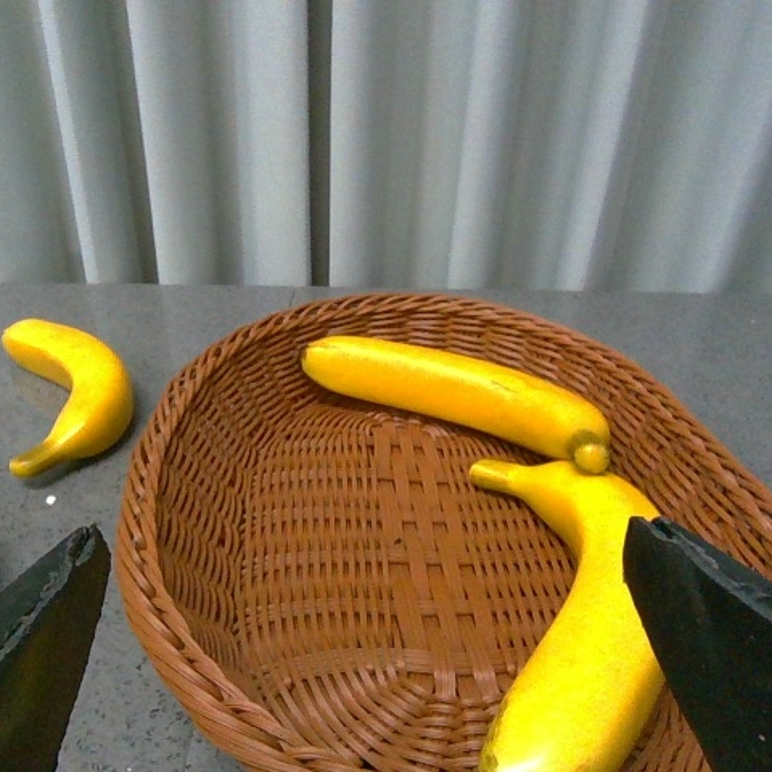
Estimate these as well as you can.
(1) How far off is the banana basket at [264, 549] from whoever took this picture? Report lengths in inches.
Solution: 12.0 inches
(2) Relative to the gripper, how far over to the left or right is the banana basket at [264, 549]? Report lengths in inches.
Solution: Left 0.9 inches
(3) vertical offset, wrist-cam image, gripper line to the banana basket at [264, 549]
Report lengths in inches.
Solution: Down 5.8 inches
